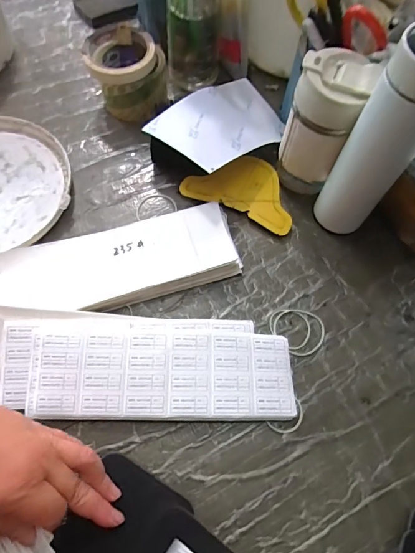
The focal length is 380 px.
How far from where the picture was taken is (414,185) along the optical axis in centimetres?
41.6

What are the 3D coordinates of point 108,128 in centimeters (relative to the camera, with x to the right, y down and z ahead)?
(-14.0, -20.9, 53.4)

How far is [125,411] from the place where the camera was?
1.204 ft

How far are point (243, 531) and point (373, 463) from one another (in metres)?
0.141

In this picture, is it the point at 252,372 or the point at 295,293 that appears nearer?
the point at 252,372

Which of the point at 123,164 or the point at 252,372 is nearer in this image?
the point at 252,372

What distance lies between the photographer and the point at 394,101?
12.63 inches

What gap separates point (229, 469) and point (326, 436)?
0.102 metres

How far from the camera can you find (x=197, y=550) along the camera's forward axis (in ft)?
0.943

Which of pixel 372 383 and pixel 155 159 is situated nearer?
pixel 372 383

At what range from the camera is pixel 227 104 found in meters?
0.500

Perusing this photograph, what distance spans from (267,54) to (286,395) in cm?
47.6

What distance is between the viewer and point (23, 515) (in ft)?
0.844

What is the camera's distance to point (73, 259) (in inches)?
16.61

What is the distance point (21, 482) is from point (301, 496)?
24.6 centimetres

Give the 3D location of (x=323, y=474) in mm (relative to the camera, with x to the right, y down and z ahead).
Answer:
(112, 190, 365)

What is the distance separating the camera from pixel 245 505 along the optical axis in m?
0.351

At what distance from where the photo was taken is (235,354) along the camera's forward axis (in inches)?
15.39

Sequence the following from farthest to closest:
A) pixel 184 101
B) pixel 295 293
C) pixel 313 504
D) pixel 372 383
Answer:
1. pixel 184 101
2. pixel 295 293
3. pixel 372 383
4. pixel 313 504

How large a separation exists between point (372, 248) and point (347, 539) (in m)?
0.308

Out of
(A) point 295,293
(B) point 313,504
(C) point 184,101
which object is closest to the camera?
(B) point 313,504

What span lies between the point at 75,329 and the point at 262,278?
215mm

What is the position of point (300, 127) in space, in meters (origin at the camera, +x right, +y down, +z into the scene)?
(0.102, -0.164, 0.418)
